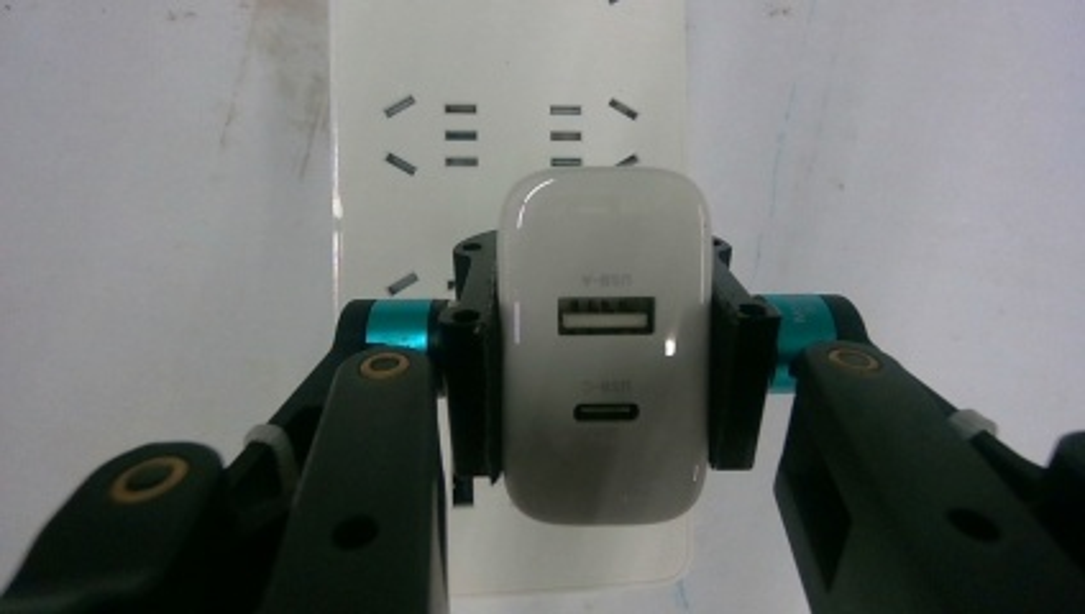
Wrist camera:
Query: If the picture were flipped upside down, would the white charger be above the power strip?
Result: Yes
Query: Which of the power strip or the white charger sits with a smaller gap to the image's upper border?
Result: The power strip
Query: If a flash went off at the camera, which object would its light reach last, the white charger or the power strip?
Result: The power strip
